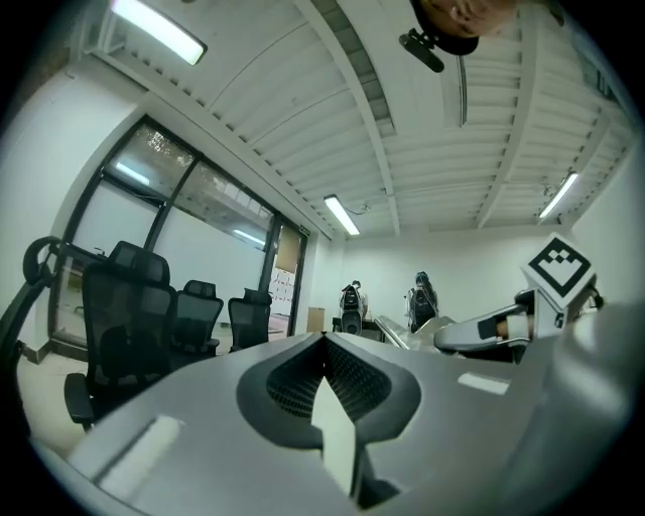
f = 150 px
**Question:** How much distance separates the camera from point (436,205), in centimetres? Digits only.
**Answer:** 224.4

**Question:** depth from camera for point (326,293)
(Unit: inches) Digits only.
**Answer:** 131.5

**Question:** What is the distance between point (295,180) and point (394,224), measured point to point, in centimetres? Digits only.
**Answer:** 198.3

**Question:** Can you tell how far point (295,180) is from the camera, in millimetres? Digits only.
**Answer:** 2275

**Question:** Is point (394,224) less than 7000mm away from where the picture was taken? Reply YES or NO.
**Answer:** YES

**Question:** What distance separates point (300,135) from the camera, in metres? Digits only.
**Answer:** 1.526

